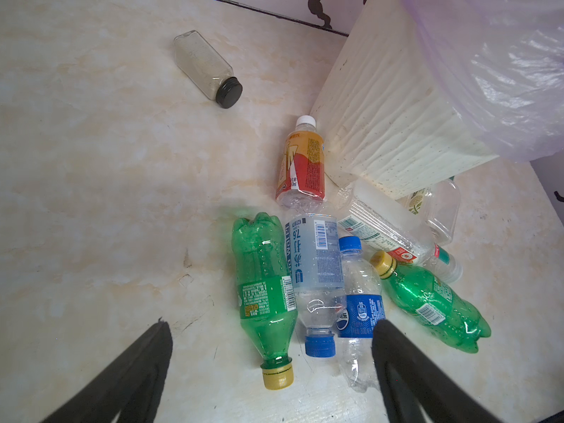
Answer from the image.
### Where along the depth axis is pixel 209,402, counting from the camera? (Unit: cm) Leave out the unit.
23.5

### Distance of pixel 226,394 from the lens? (Unit: cm) Leave out the unit.
24.2

### Please give distance of pixel 51,71 from pixel 226,394. (Unit: cm) Leave out the unit.
41.7

### In this photo, does pixel 51,71 lie less than 20 centimetres from the point the shot was taken from? Return a boolean.
false

### What's the range from the camera to pixel 181,63? (Unit: cm) Leave out the unit.
33.6

### Depth reading at pixel 38,102? (Unit: cm) Leave out the unit.
26.2

### Tell me if pixel 507,369 is beyond 20 centimetres from the camera. Return a boolean.
true

### How far is pixel 486,301 from me, looking through this camera? (Unit: cm) Leave out the unit.
40.7

